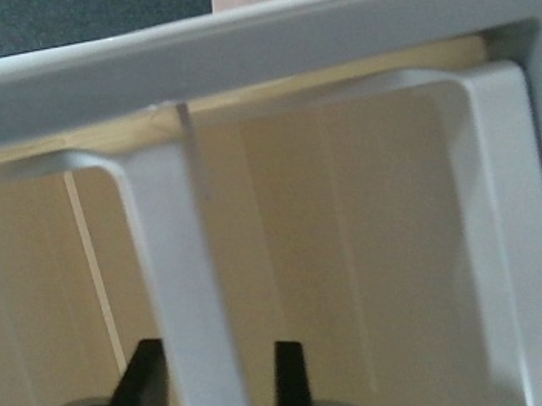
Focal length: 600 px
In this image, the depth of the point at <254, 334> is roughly 22 centimetres.
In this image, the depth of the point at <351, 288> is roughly 19 centimetres.
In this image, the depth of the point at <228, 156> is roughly 21 centimetres.
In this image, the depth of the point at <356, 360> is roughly 20 centimetres.
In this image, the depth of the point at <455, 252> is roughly 14 centimetres.
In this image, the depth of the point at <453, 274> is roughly 15 centimetres.
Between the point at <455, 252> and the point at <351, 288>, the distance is 5 centimetres.
